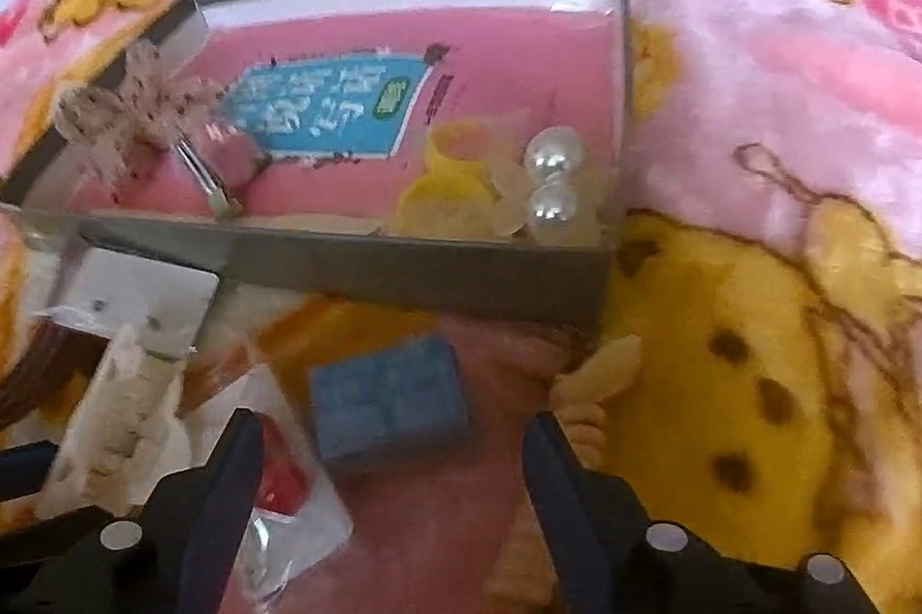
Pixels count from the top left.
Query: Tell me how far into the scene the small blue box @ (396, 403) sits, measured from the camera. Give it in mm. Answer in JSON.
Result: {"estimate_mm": 152}
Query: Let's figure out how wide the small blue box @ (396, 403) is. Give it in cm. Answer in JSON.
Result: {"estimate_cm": 4.2}
